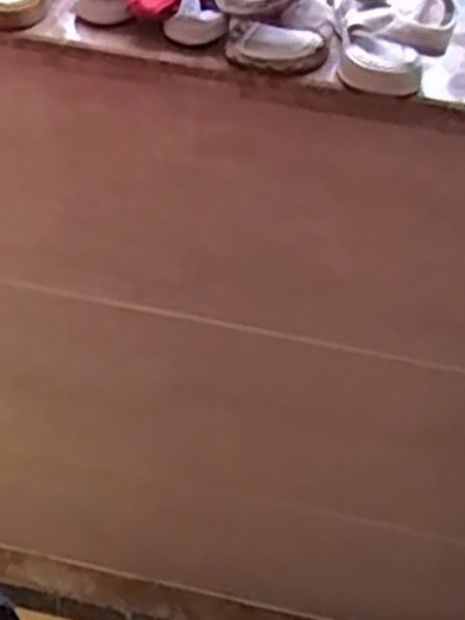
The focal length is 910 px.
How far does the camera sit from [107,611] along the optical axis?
1.261 meters

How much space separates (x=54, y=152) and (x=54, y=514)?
0.565m

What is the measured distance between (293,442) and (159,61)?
496 millimetres

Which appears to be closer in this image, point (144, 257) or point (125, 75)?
point (125, 75)

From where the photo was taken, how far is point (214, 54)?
723 mm

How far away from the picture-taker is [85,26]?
0.752m

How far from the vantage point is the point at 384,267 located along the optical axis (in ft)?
2.874

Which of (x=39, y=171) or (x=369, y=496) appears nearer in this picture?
(x=39, y=171)

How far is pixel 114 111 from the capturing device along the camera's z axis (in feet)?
2.537

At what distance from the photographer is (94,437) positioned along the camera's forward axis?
1112 mm

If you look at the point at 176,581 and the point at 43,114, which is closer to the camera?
the point at 43,114

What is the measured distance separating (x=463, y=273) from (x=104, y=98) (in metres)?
0.364

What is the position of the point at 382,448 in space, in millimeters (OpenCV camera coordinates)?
(168, 155, 1037)

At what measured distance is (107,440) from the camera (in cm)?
111.3

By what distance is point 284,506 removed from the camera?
1.124 meters

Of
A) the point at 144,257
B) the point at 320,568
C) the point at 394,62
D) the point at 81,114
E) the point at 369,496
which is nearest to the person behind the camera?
the point at 394,62

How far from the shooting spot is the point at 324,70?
0.737 metres

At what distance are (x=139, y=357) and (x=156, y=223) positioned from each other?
0.654 feet

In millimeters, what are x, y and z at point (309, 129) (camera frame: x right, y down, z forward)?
(63, -150, 762)

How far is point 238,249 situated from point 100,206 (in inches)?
5.57

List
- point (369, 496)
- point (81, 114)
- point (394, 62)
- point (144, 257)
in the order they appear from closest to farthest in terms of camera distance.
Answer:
point (394, 62)
point (81, 114)
point (144, 257)
point (369, 496)

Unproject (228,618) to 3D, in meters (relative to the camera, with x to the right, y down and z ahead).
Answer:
(-0.006, 0.432, 1.272)

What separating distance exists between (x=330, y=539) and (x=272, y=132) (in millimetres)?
580
